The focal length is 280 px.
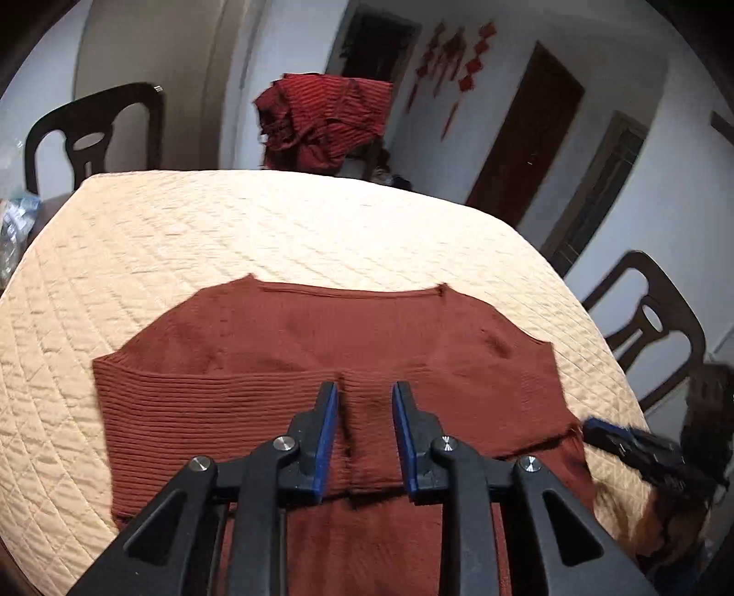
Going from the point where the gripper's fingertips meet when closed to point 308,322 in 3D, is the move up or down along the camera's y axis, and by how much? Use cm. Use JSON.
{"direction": "up", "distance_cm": 2.8}

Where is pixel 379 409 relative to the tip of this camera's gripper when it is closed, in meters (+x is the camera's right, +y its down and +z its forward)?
(0.011, 0.025, 0.039)

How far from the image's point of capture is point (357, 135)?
86.1 cm

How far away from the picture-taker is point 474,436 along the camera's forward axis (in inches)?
7.25

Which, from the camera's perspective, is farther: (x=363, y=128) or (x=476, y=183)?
(x=476, y=183)

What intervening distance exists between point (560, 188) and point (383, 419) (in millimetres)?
3071

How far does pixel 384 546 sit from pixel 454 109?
9.382 ft

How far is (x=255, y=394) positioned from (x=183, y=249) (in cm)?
18.3

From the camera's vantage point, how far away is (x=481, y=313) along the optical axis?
28.3 cm

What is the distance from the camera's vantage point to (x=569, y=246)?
7.291ft

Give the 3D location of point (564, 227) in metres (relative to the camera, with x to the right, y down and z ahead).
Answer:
(2.037, -0.881, 2.208)

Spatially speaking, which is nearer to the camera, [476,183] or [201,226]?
[201,226]

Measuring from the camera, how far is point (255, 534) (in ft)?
0.14

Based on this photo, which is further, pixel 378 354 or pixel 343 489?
pixel 378 354

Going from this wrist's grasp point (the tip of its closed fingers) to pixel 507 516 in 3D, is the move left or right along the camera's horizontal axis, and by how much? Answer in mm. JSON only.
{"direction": "right", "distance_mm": 44}

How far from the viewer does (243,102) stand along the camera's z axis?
38.07 inches

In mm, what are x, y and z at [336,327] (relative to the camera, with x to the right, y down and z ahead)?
(-21, 10, 224)

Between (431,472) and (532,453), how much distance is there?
17.8cm

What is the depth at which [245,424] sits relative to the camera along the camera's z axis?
0.484 feet

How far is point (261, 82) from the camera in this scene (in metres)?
1.11

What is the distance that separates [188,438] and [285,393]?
6.9cm

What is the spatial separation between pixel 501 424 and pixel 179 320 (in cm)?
26.2

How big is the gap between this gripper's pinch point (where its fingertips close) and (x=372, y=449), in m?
0.05

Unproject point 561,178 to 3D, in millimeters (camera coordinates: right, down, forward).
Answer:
(1988, -1362, 2061)

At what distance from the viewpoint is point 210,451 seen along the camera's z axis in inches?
5.02

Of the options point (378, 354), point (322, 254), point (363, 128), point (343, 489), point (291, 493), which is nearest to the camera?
point (291, 493)

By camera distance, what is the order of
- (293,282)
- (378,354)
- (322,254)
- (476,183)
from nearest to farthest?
(378,354), (293,282), (322,254), (476,183)
